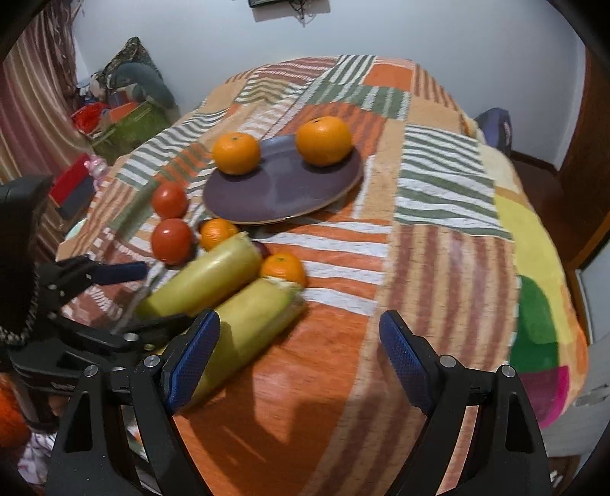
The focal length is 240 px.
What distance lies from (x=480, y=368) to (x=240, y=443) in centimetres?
17.6

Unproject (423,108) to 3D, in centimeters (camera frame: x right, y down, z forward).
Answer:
(25.4, -29.3, 36.3)

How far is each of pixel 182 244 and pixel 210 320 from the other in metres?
0.13

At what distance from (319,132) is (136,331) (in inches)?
9.80

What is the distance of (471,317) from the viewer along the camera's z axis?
14.0 cm

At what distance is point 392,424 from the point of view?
110 millimetres

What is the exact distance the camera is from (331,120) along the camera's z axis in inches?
9.37

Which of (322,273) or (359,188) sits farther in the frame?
(359,188)

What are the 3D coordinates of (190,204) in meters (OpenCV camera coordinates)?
(-0.142, -0.063, 0.282)

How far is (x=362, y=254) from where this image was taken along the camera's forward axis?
0.18 meters

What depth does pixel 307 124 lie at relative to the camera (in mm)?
248

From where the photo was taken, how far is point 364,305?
0.519ft

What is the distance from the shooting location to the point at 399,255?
6.76 inches

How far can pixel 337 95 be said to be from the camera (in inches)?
16.04

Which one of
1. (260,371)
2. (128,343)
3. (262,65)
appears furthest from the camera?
(262,65)

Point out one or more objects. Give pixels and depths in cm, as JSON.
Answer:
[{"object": "blanket", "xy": [439, 267], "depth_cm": 16.5}]

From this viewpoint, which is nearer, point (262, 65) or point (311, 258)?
point (311, 258)

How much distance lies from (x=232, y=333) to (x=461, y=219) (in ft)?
0.73
